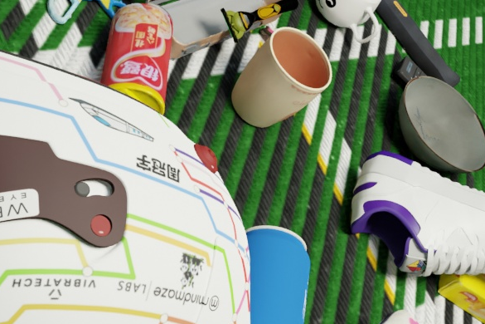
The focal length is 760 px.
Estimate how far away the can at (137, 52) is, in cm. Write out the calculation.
Endpoints: (149, 3), (139, 101)
Real span ≈ 10.2 cm
Apparent span = √((149 - 139)² + (101 - 3)²) = 99 px
Distance = focal length · real span / apparent span = 760 · 10.2 / 99 = 78.3 cm
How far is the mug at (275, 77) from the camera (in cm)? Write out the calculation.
Endpoints: (240, 118), (316, 42)
Real span ≈ 12.4 cm
Apparent span = √((316 - 240)² + (118 - 42)²) = 107 px
Distance = focal length · real span / apparent span = 760 · 12.4 / 107 = 88.1 cm
